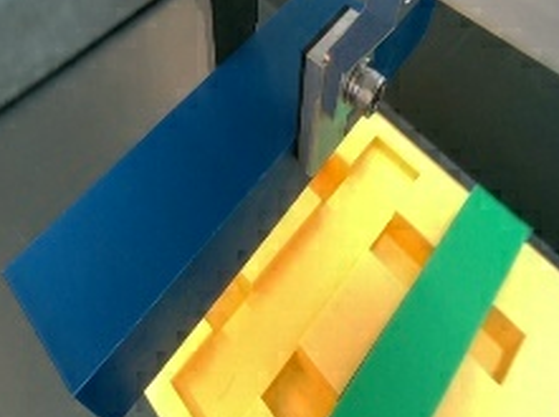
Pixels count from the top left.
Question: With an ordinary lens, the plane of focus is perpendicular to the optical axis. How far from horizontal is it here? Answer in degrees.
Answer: ~31°

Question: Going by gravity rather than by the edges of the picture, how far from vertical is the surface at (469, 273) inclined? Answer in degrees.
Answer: ~89°

